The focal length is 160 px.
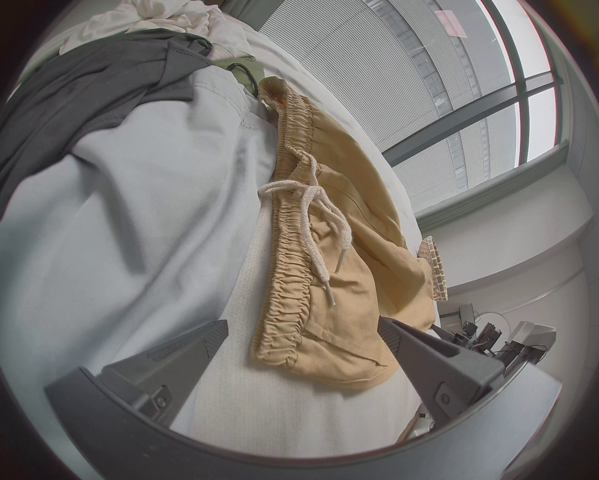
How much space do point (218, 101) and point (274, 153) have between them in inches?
2.89

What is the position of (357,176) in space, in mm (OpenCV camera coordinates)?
(68, -75, 177)

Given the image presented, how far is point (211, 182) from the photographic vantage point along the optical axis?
0.276ft

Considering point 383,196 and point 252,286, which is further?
point 383,196

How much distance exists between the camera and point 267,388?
83 mm

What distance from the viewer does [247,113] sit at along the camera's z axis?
0.14 m

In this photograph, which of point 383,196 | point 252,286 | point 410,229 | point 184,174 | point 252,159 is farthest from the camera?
point 410,229

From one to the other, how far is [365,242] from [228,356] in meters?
0.17

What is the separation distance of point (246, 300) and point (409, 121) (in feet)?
5.29

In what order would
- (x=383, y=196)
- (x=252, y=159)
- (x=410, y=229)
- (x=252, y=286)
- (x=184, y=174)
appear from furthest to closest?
(x=410, y=229), (x=383, y=196), (x=252, y=159), (x=252, y=286), (x=184, y=174)

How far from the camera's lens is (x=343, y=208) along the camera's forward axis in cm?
17.6

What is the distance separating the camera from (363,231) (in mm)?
182

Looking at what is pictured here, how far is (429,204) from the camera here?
1560mm

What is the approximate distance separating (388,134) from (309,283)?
5.048ft

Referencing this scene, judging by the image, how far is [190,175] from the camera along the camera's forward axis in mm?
71

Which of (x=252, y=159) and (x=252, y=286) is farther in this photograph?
(x=252, y=159)

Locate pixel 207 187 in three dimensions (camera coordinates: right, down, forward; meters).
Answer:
(-0.052, -0.030, 0.081)

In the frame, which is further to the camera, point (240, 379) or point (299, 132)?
point (299, 132)

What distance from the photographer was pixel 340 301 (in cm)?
12.5

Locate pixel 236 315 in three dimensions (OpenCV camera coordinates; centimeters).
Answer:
(-3.9, 4.6, 9.1)

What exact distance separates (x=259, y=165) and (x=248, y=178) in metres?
0.03

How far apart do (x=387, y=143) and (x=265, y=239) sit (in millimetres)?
1569

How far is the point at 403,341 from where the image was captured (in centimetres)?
6.4
